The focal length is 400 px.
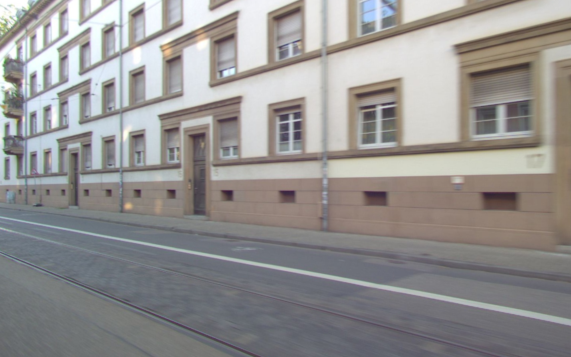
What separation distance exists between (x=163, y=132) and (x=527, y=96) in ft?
51.1

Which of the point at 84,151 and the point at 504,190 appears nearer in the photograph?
the point at 504,190

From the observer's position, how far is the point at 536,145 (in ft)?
27.5

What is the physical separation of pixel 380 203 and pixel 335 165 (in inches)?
72.3

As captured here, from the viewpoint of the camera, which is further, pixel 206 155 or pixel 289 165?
pixel 206 155

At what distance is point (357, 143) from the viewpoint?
1180cm

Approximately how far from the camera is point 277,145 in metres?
14.3

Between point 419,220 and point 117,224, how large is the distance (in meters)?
13.5

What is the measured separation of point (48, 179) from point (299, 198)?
1009 inches

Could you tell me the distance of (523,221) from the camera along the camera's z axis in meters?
8.55

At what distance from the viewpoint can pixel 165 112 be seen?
19197 millimetres

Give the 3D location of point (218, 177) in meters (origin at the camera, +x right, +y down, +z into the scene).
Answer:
(-2.70, -0.02, 16.29)

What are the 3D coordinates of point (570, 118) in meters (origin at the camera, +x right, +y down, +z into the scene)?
(5.90, -1.21, 7.97)

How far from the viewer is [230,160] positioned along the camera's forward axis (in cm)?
1567

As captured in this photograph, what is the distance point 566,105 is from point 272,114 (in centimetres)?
884

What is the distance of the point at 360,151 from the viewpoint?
450 inches

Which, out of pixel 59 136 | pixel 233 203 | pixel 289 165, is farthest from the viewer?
pixel 59 136

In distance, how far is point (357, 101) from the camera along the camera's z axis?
38.8ft

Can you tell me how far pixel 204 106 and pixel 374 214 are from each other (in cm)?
900

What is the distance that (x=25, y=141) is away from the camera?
1377 inches

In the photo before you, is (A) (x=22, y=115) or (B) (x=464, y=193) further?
(A) (x=22, y=115)

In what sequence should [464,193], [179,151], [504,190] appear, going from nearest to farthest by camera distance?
[504,190] → [464,193] → [179,151]

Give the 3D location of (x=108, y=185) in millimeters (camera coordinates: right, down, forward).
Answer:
(-10145, 373, 23470)
